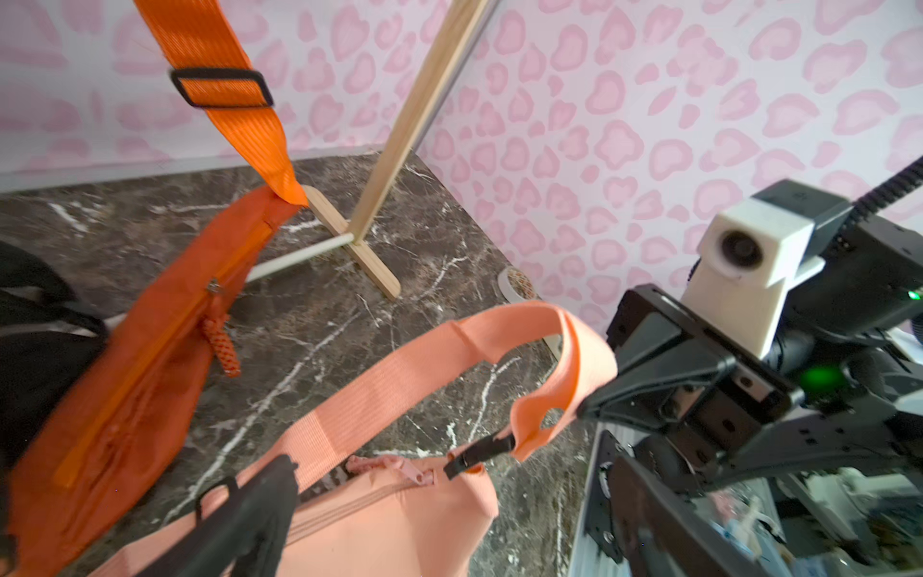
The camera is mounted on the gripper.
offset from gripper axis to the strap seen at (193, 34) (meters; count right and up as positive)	[-0.122, 0.119]
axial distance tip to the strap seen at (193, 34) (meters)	0.125
